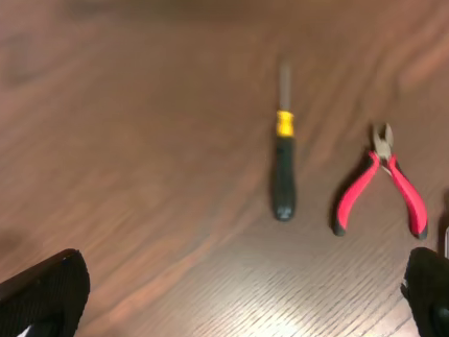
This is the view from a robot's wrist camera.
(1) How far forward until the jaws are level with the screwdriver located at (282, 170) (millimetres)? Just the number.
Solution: 200
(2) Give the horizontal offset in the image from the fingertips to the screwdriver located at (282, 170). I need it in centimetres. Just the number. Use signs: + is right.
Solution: 3.7
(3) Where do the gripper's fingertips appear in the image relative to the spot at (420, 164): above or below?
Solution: below
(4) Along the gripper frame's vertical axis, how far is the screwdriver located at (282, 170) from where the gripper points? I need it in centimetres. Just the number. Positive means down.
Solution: 7.0
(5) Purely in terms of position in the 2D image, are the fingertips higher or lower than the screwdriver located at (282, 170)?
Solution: lower
